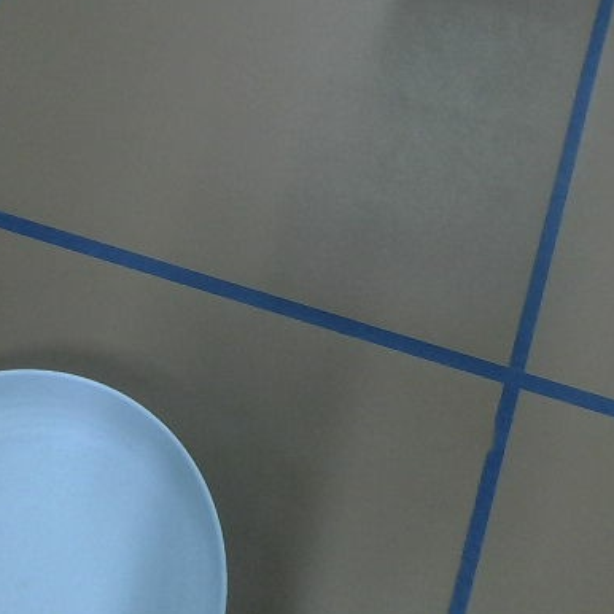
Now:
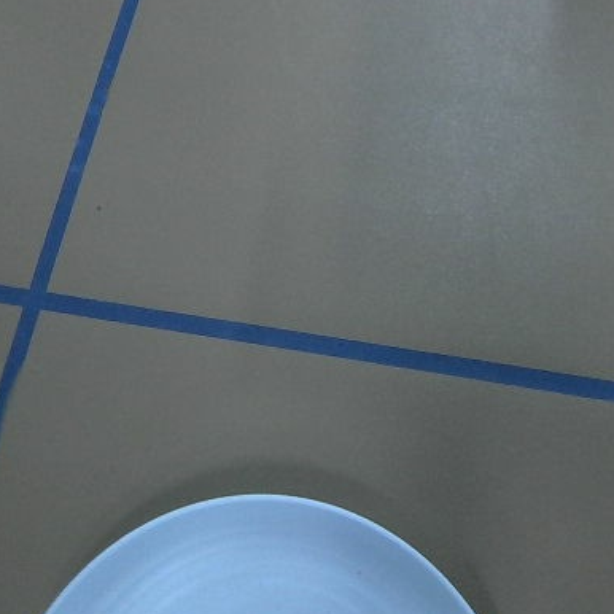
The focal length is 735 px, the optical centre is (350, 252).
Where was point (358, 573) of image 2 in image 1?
[128, 444]
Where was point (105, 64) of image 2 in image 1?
out of view
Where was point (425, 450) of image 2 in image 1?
[204, 358]
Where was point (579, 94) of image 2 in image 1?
[393, 84]
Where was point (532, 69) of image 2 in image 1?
[358, 56]
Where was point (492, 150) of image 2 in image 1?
[310, 120]
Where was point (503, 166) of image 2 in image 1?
[316, 135]
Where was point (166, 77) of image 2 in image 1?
[43, 9]
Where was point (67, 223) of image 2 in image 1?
out of view
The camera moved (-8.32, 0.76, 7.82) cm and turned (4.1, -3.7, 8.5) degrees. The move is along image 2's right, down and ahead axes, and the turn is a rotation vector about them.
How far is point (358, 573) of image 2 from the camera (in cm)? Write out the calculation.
In image 1: (128, 444)
Lens distortion: small
Corrected for the turn = (128, 444) rotated by (-4.1, 3.7, -8.5) degrees = (209, 525)
Shift in x = 209 - 358 = -149 px
Pixels from centre = 209 - 350 = -141 px
Depth = (focal length · move right - pixels from centre · move ahead) / shift = (735 · (-8.32) - (-141) · 7.82) / (-149) = (-6115.2 - (-1102.62)) / (-149) = -5012.58 / (-149) = 33.6 cm
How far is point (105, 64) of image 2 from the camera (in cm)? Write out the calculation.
In image 1: out of view, so can't triangulate
Depth ≈ 44.4 cm
